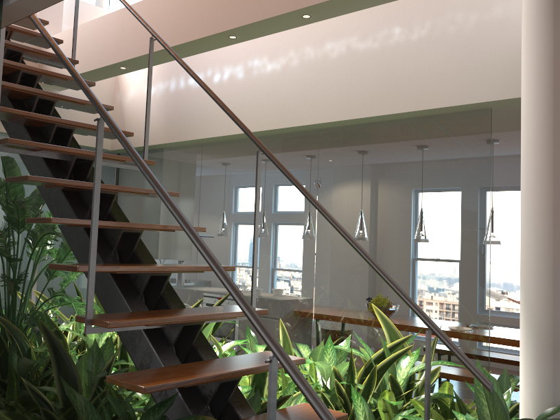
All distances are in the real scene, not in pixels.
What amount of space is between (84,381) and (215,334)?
1.73 m

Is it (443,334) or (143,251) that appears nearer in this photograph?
(443,334)

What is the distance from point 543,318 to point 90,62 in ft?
11.9

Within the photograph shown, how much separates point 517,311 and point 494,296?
343 mm

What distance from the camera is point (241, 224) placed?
4.65 meters

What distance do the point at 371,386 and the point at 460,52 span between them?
1.93 metres

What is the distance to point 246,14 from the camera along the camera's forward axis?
3481mm

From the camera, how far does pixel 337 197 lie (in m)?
4.09

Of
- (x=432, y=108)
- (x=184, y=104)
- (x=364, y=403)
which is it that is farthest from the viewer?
(x=184, y=104)

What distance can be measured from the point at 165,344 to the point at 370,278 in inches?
77.0

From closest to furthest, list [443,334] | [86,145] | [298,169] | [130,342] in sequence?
1. [443,334]
2. [130,342]
3. [298,169]
4. [86,145]

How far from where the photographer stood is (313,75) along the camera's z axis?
411cm

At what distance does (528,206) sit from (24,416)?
232 centimetres

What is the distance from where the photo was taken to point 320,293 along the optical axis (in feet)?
13.6

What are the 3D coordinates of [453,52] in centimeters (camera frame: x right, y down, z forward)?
(98, -89, 346)

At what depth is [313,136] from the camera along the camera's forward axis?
4255 millimetres

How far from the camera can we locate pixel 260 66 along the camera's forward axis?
14.5ft

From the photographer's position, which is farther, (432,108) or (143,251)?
(432,108)

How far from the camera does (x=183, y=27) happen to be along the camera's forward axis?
3.84 m

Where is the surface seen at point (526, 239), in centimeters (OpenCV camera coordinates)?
(94, 11, 237)

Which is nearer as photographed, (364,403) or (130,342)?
(130,342)

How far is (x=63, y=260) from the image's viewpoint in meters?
3.81

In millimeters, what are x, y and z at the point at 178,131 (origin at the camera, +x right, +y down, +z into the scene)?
(-843, -650, 4990)
